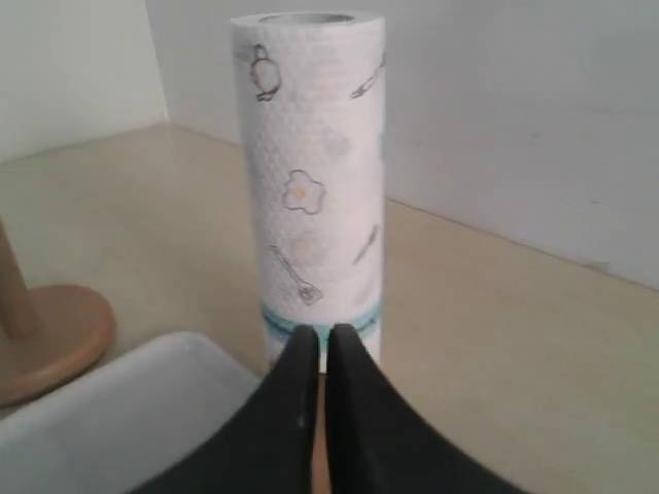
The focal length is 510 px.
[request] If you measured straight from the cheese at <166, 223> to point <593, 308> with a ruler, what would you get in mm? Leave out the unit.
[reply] no cheese in view
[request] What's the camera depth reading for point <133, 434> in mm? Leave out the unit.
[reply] 332
